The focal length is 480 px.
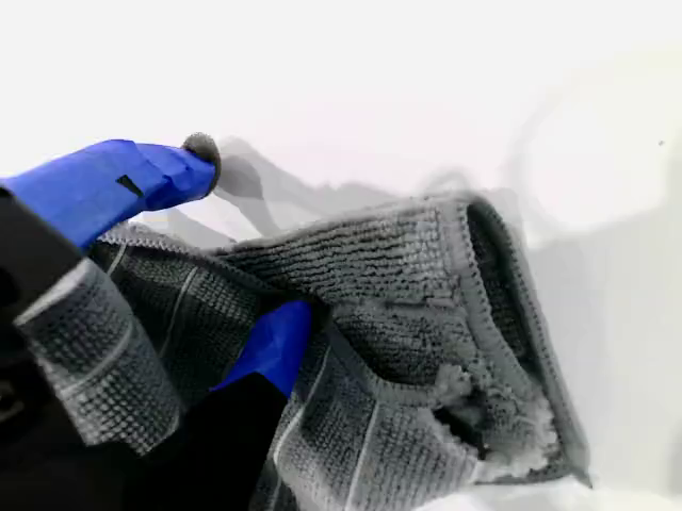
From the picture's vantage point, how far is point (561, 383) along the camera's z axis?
0.116 m

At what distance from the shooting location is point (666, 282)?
10.3cm

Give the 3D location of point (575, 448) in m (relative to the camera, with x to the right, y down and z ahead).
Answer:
(0.056, 0.047, 0.118)

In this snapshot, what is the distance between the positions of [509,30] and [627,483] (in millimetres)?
108

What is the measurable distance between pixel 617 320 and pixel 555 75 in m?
0.056

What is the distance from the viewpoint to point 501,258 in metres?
0.110

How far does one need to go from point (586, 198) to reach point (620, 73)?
0.026m

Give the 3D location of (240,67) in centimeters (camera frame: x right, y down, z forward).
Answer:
(-3.0, -5.3, 13.8)

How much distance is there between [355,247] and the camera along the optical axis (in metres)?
0.116

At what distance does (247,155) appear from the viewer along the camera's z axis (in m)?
0.143

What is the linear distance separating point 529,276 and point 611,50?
0.164ft

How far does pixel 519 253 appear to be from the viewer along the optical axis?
11.2cm

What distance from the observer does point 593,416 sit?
0.376 feet

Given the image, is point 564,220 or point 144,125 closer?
point 564,220

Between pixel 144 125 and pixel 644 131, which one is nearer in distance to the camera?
pixel 644 131

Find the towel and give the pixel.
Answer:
(427, 309)

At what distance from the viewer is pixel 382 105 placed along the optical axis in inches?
4.81
